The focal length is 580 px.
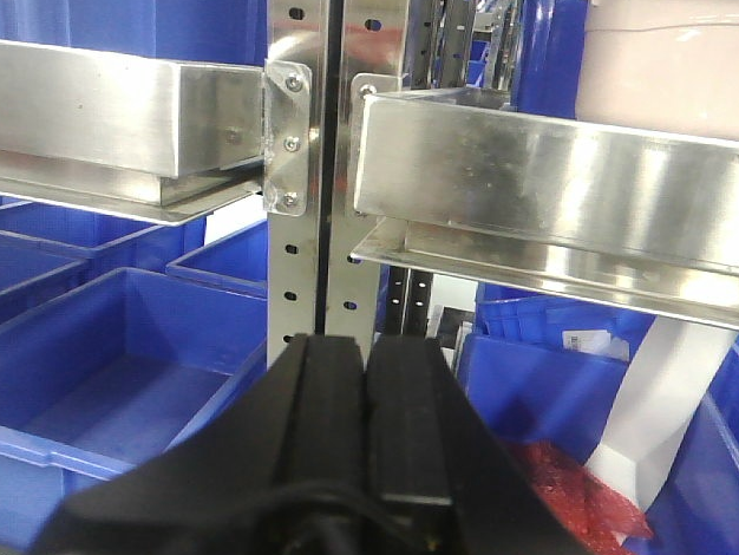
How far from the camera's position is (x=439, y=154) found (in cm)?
32.8

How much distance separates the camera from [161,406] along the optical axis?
0.94 metres

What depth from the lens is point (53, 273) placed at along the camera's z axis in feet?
3.06

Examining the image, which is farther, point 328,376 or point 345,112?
point 345,112

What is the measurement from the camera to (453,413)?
0.299 ft

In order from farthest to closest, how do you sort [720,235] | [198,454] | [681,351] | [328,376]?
[681,351], [720,235], [328,376], [198,454]

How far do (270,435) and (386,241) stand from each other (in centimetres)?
31.1

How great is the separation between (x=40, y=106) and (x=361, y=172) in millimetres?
206

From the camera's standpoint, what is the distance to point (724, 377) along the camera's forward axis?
93.8 cm

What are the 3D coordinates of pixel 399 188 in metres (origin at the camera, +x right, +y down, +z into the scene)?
(0.018, -0.052, 0.340)

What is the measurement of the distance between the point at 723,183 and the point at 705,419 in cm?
73.0

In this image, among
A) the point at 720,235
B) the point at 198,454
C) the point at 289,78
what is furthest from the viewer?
the point at 289,78

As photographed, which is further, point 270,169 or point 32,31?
point 270,169

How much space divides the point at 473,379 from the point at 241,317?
429mm

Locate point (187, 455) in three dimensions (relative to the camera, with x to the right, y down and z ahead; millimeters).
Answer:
(-23, 22, 74)

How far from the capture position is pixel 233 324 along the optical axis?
1022mm

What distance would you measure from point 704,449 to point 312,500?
986 mm

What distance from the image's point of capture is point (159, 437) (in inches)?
34.58

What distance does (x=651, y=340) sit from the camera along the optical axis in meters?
0.94

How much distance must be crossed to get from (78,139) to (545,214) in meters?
0.28

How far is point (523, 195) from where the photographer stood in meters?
0.33

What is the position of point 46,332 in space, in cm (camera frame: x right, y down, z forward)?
(-47.4, 8.0, 86.2)

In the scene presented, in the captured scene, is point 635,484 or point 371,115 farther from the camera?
point 635,484
